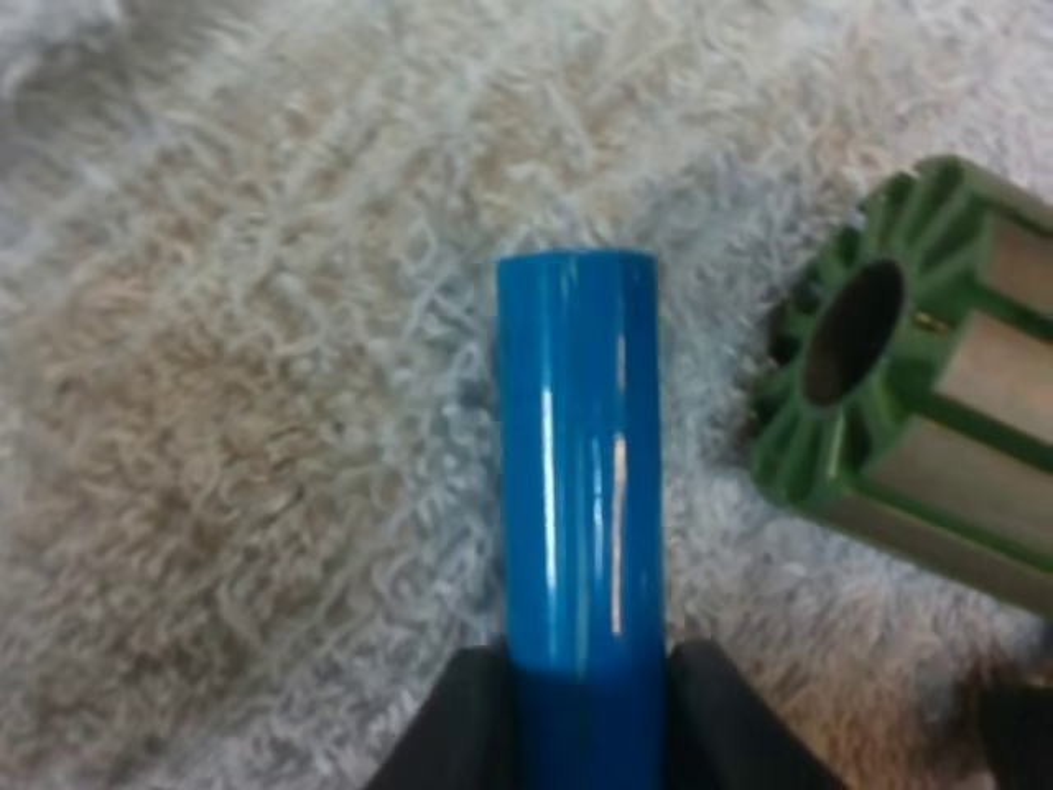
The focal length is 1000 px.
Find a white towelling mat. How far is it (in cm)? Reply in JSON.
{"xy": [247, 328], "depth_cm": 11.1}
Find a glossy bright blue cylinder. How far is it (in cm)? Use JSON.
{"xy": [581, 478], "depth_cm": 8.9}
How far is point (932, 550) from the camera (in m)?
0.100
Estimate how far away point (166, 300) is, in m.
0.109
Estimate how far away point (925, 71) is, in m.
0.125
